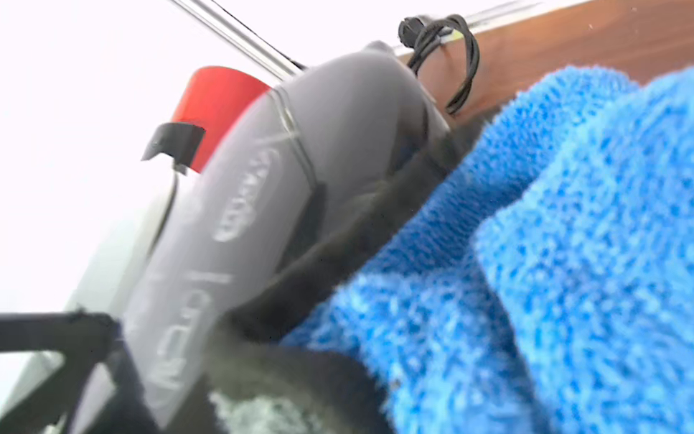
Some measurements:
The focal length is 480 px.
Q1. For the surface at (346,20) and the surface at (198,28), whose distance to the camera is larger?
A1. the surface at (198,28)

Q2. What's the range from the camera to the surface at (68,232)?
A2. 0.764 m

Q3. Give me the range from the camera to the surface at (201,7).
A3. 0.823 m

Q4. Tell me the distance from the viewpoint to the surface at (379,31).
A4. 0.688 m

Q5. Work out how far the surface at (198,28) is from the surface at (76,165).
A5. 0.250 m

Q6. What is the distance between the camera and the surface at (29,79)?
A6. 0.742 m

